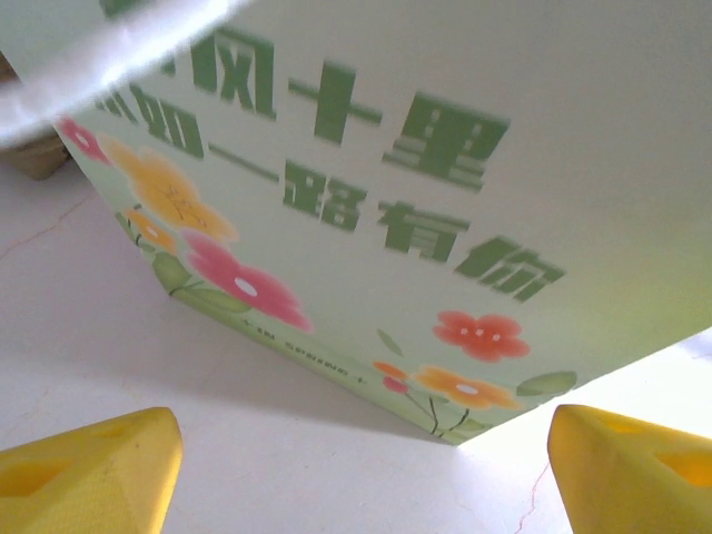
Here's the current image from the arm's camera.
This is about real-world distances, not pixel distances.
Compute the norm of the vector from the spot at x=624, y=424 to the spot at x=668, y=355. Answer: 28.0 centimetres
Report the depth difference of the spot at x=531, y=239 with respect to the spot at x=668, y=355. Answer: -21.1 centimetres
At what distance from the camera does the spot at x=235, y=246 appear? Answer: 16.4 centimetres
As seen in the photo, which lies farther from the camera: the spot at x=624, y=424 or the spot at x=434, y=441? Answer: the spot at x=434, y=441
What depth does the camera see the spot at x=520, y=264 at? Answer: 9.9 centimetres
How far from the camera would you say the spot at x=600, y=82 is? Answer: 6.1 centimetres
